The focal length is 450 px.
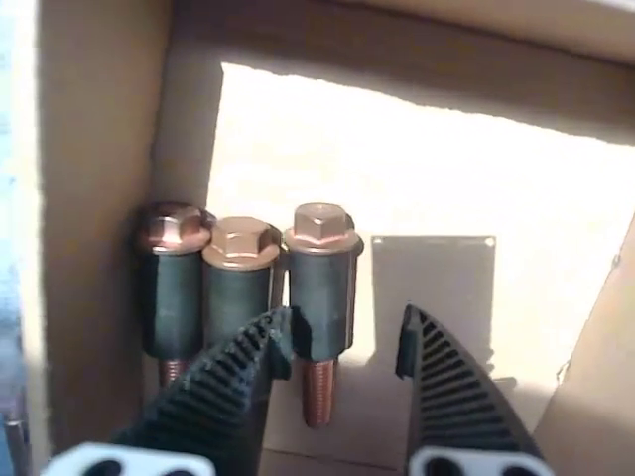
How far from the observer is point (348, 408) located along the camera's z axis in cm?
15.8

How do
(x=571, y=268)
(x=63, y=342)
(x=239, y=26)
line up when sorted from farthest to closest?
(x=571, y=268), (x=239, y=26), (x=63, y=342)

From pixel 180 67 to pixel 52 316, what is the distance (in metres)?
0.071

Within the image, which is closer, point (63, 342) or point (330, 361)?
point (63, 342)

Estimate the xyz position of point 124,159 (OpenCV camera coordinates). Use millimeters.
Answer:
(-50, -19, 109)

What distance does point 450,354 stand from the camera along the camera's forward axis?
102mm

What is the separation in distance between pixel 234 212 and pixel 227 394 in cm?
6.0

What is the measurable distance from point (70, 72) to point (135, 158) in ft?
0.115

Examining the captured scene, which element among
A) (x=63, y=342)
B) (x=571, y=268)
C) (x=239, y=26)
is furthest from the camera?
(x=571, y=268)

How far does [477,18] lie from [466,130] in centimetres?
3.2

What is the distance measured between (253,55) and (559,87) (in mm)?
84

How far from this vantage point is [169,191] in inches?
5.22

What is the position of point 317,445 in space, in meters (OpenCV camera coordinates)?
(-0.004, 0.076, 0.163)

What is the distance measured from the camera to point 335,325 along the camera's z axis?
129 millimetres

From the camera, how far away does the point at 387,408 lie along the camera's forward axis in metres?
0.158

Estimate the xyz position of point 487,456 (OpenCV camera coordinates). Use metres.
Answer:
(0.025, 0.035, 0.072)

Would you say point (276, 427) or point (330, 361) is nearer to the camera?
point (330, 361)

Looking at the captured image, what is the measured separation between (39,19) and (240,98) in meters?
0.058

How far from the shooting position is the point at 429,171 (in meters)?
0.131

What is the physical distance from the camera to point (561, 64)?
4.76 inches

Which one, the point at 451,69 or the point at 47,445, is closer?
the point at 47,445

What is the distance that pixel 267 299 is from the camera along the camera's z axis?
0.132 metres

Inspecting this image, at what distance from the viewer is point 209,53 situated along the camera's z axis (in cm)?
12.1
